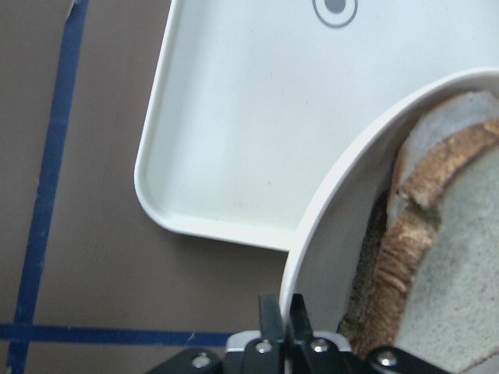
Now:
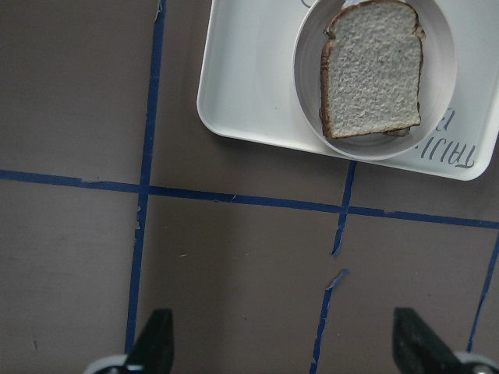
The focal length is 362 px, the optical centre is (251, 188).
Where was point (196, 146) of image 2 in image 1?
[129, 250]
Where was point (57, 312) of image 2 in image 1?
out of view
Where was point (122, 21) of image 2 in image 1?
out of view
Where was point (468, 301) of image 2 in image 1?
out of view
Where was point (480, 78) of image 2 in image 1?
out of view
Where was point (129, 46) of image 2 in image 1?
[11, 68]
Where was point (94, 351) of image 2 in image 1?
out of view
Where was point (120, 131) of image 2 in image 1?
out of view
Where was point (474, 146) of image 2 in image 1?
out of view
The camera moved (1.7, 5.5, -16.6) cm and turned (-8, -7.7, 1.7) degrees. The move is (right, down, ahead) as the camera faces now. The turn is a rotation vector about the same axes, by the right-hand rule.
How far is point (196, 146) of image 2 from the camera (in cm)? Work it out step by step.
Match in image 1: (129, 250)
Lens distortion: small
With the camera's turn undone = (129, 250) rotated by (8, 7.7, -1.7) degrees = (184, 200)
Disparity in y = 200 - 146 = 54 px
Pixels from centre = 200 - 188 = 12 px
Depth = (focal length * move down - pixels from centre * move ahead) / disparity = (362 * 5.5 - 12 * (-16.6)) / 54 = (1991 - (-199.2)) / 54 = 2190.2 / 54 = 40.6 cm
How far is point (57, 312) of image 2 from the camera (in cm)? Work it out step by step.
Match in image 1: out of view, so can't triangulate
Depth by eye ≈ 40.8 cm
